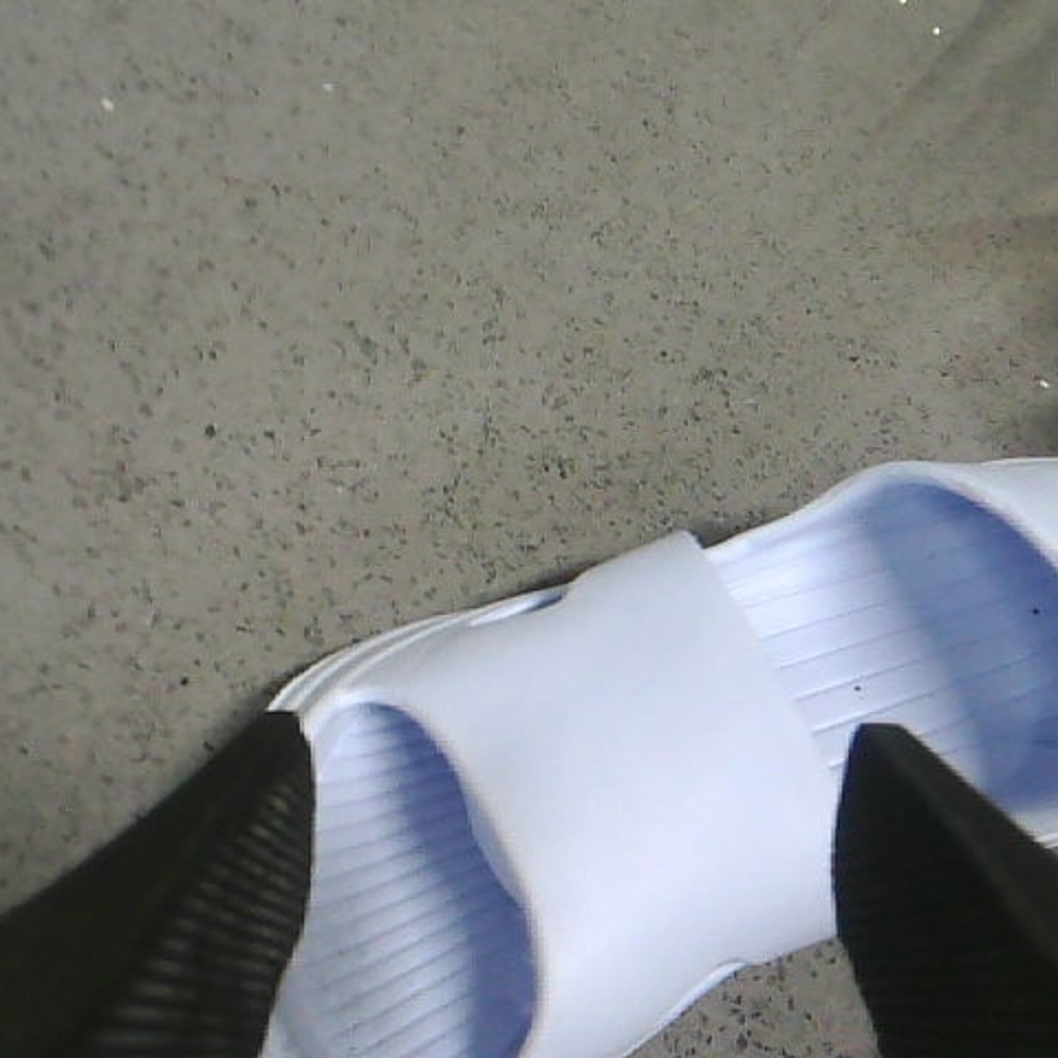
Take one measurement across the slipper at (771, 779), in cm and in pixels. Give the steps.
Physical size ≈ 9.2 cm
Endpoints: (688, 535), (826, 938)
Apparent size = sqrt((826 - 688)^2 + (938 - 535)^2) = 426 px
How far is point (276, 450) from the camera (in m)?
0.277
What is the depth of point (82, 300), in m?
0.273
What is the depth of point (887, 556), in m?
0.287
